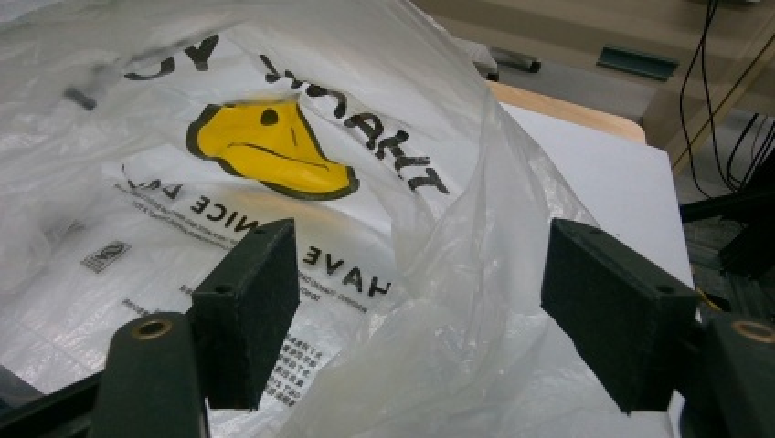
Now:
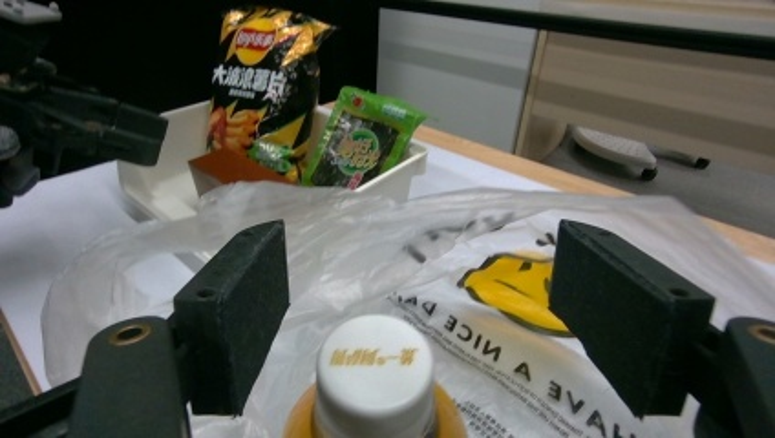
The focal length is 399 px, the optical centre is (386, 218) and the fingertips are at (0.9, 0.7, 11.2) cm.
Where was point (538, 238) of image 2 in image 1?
[265, 71]
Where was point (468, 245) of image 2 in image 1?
[181, 91]
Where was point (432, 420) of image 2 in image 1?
out of view
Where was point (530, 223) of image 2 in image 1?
[241, 46]
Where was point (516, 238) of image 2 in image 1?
[240, 75]
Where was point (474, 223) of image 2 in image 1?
[161, 52]
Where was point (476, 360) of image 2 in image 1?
[223, 239]
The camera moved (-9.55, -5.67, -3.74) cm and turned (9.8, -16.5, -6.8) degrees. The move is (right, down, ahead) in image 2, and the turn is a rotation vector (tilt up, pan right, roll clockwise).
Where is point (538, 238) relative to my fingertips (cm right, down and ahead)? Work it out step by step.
In image 1: (265, 71)
Lens distortion: small
Corrected for the turn = (265, 71) rotated by (-9.8, 16.5, 6.8) degrees = (399, 143)
Parallax in x = 399 - 538 = -139 px
Pixels from centre = 399 - 386 = 13 px
Depth = (focal length * move right - pixels from centre * move ahead) / parallax = (399 * (-9.55) - 13 * (-3.74)) / (-139) = (-3810.45 - (-48.62)) / (-139) = -3761.83 / (-139) = 27.1 cm
Right of the camera = (x - centre x) * depth / focal length = (538 - 386) * 27.1 / 399 = 10.3 cm
Down from the camera = (y - centre y) * depth / focal length = (238 - 218) * 27.1 / 399 = 1.4 cm
From the fingertips = (right, down, depth) - fingertips = (10.3, 1.4, 27.1) - (0.9, 0.7, 11.2) = (9.4, 0.7, 15.9) cm
If I closed now, would that point be between the fingertips? no
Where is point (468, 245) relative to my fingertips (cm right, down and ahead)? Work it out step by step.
In image 1: (181, 91)
Lens distortion: small
Corrected for the turn = (181, 91) rotated by (-9.8, 16.5, 6.8) degrees = (326, 157)
Parallax in x = 326 - 468 = -142 px
Pixels from centre = 326 - 386 = -60 px
Depth = (focal length * move right - pixels from centre * move ahead) / parallax = (399 * (-9.55) - (-60) * (-3.74)) / (-142) = (-3810.45 - 224.4) / (-142) = -4034.85 / (-142) = 28.4 cm
Right of the camera = (x - centre x) * depth / focal length = (468 - 386) * 28.4 / 399 = 5.8 cm
Down from the camera = (y - centre y) * depth / focal length = (245 - 218) * 28.4 / 399 = 1.9 cm
From the fingertips = (right, down, depth) - fingertips = (5.8, 1.9, 28.4) - (0.9, 0.7, 11.2) = (4.9, 1.2, 17.2) cm
If I closed now, would that point be between the fingertips? no
